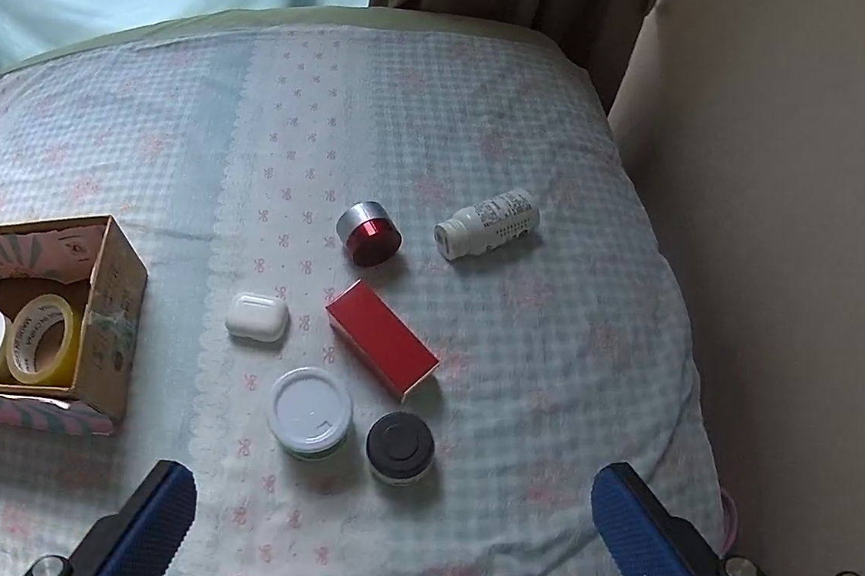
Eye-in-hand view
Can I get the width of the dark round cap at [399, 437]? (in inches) 2.1
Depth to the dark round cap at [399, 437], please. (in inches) 14.4
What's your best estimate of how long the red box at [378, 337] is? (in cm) 10.2
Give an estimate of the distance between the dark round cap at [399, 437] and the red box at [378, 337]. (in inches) 3.5
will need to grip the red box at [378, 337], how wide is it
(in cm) 4.7
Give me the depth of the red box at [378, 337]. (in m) 0.403
